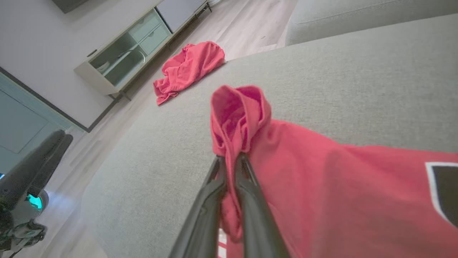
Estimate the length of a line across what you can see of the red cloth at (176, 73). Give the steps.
Actual size ≈ 20.2 cm
Opposite edges: (154, 89), (217, 45)
Size in the image = √((217 − 154)² + (89 − 45)²) = 77 px
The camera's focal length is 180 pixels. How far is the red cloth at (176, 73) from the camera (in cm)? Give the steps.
Distance = focal length × actual size ÷ size in the image = 180 × 20.2 ÷ 77 = 47.2 cm
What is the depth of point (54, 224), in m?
1.16
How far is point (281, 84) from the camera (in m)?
0.27
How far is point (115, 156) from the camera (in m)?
0.42
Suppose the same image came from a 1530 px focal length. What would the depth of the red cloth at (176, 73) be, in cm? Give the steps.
Distance = focal length × actual size ÷ size in the image = 1530 × 20.2 ÷ 77 = 401.4 cm
